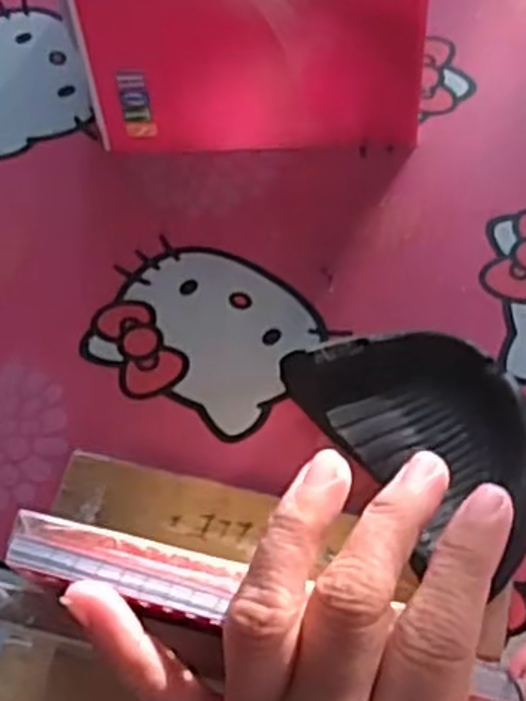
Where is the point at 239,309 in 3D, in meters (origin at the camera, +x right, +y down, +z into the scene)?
(-0.009, -0.016, 0.355)

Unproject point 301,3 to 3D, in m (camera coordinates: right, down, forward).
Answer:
(0.015, -0.128, 0.334)

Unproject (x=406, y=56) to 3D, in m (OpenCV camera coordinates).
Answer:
(0.055, -0.113, 0.344)

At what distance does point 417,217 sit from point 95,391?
14.8 cm

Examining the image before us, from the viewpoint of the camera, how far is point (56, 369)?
34.8 centimetres

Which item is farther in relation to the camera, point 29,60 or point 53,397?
point 29,60

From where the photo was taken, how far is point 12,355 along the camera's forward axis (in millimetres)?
351

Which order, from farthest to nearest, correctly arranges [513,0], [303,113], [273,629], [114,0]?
1. [513,0]
2. [303,113]
3. [114,0]
4. [273,629]

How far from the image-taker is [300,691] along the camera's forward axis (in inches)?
7.85

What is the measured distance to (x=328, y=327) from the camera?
0.348m

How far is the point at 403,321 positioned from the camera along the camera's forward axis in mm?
347

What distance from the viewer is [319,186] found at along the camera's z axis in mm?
377

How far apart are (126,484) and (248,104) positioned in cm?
16.4

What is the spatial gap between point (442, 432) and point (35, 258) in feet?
0.591

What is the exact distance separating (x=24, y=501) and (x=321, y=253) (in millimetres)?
150

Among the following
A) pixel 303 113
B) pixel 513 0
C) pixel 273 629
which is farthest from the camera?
pixel 513 0

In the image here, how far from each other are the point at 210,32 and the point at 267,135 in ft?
0.169

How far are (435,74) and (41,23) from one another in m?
0.184

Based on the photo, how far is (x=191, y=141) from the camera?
0.384 m

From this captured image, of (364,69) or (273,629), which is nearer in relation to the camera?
(273,629)

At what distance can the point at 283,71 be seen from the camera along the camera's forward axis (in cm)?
35.8

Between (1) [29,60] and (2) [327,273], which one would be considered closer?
(2) [327,273]

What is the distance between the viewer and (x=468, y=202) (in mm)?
366
